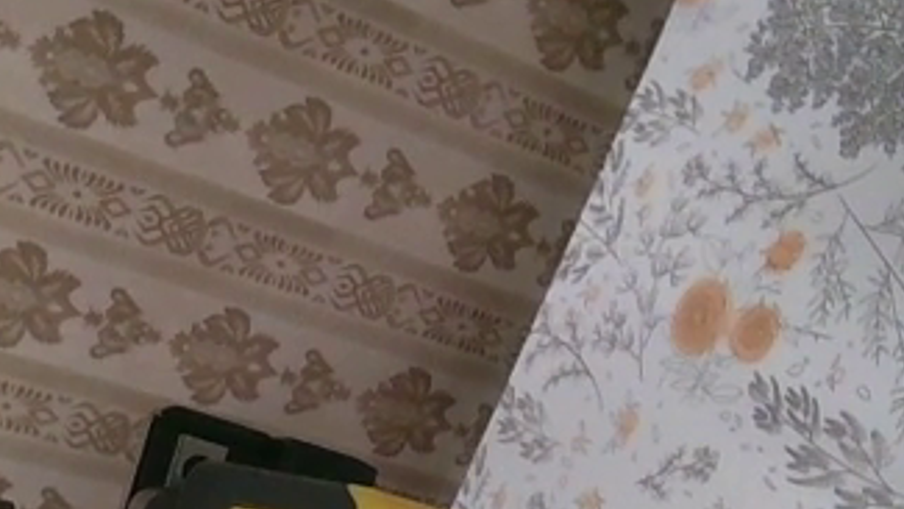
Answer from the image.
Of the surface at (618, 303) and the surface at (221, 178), the surface at (618, 303) is lower.
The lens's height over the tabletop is 35.2 cm.
